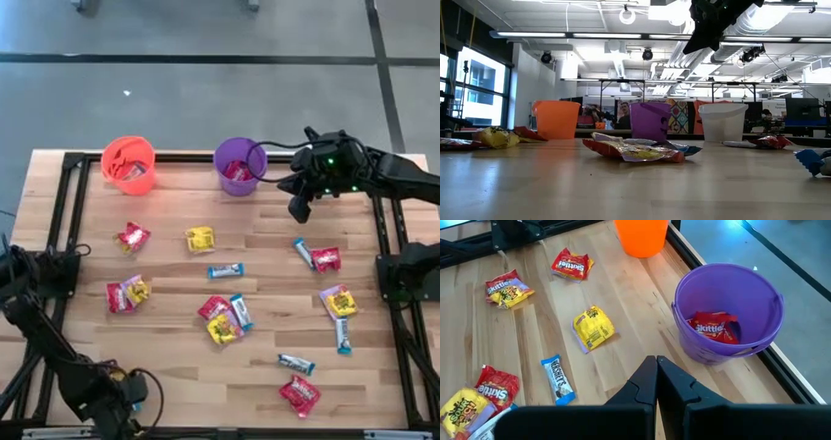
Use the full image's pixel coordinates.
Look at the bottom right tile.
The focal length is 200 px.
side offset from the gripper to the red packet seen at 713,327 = 12.2 centimetres right
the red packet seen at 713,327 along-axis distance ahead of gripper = 24.0 centimetres
